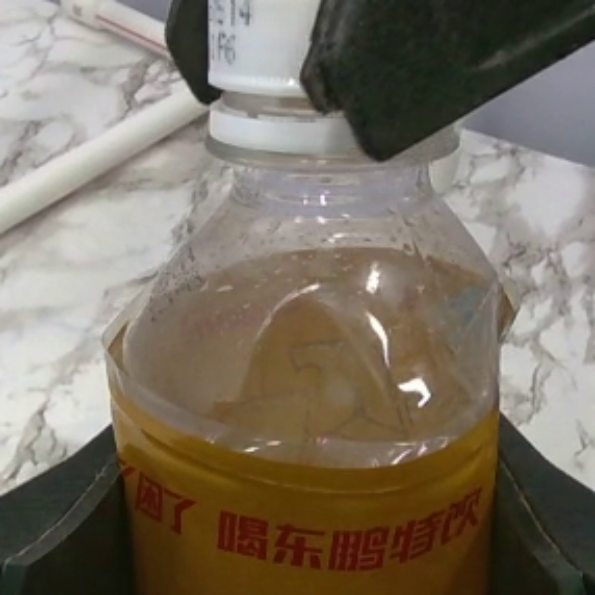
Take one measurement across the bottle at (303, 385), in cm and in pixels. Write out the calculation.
Physical size ≈ 4.9 cm
Edge pixels: (109, 385), (498, 385)
Apparent size = 498 − 109 = 389 px
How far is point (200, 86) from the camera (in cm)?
11.9
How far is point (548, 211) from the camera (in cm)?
64.6
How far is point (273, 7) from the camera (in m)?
0.088
